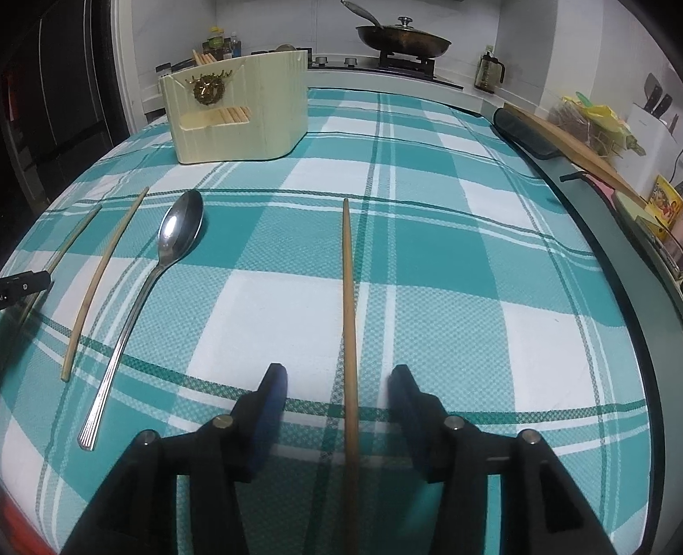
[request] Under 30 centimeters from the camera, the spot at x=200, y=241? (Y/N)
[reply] Y
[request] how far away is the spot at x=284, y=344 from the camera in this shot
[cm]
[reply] 13.4 centimeters
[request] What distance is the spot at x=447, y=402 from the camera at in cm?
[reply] 11.5 centimeters
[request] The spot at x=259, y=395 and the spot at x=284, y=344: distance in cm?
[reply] 4.6 centimeters
